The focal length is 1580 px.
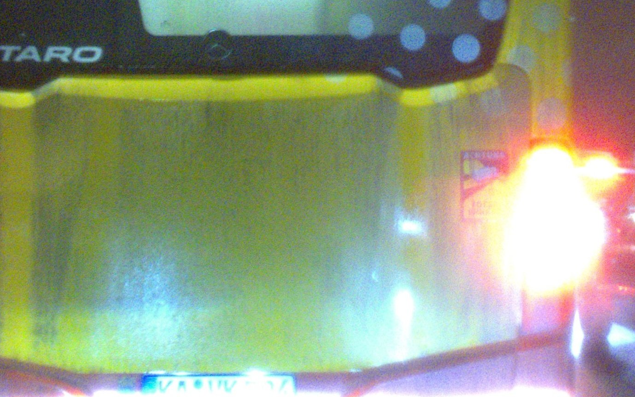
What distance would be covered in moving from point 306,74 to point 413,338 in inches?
37.9

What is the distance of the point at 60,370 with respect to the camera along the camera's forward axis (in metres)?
5.38

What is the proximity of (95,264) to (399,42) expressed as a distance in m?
1.27

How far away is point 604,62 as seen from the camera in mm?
5280

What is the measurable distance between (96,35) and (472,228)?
143 centimetres

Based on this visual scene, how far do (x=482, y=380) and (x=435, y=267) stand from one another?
0.41m

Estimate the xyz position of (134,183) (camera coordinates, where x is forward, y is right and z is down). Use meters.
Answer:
(5.36, -0.62, -0.05)

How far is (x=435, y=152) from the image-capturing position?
5.40 meters

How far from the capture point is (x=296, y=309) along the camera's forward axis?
5374 millimetres

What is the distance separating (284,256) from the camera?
5392mm

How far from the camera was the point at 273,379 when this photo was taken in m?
5.43

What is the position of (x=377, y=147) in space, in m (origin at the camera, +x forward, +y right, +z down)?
(5.39, 0.21, -0.17)

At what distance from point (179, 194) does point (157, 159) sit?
0.14 m

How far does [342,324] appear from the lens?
5.36m

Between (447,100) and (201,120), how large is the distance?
84 cm

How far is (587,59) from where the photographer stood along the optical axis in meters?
5.42

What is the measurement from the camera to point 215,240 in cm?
536

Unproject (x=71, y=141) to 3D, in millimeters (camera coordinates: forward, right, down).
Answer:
(5363, -832, -191)
